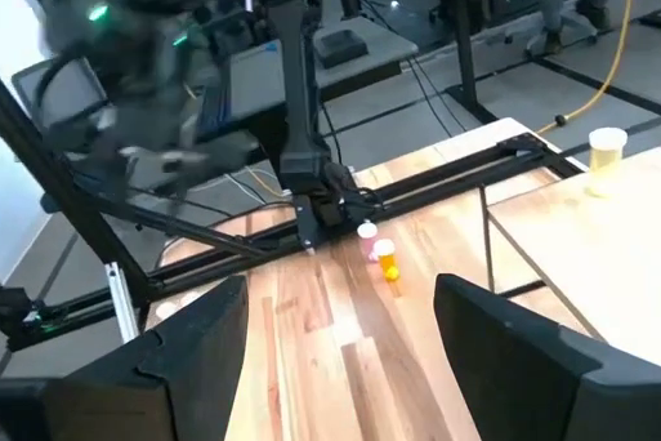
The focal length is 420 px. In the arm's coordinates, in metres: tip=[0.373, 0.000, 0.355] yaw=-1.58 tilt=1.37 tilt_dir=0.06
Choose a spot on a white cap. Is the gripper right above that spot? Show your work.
White cap: pixel (607, 137)
Where the gripper would land: below the picture
Gap right in the picture ~ 0.223 m
Gap up in the picture ~ 0.272 m
Picture right, in the arm's axes = (cos(yaw), sin(yaw)) = (cos(-1.58), sin(-1.58)) = (-0.009, -1.000)
Picture up, in the arm's axes = (-sin(yaw), cos(yaw)) = (1.000, -0.009)
Move = gap right * picture right + gap up * picture up = 0.223 * (-0.009, -1.000) + 0.272 * (1.000, -0.009) = (0.270, -0.225) m
Target = tip + move = (0.373, 0.000) + (0.270, -0.225) = (0.643, -0.225) m
Distance to move = sqrt(0.270**2 + (-0.225)**2) = 0.351 m
Lined up (within 0.02 m)? 0.351 >= 0.02, so no
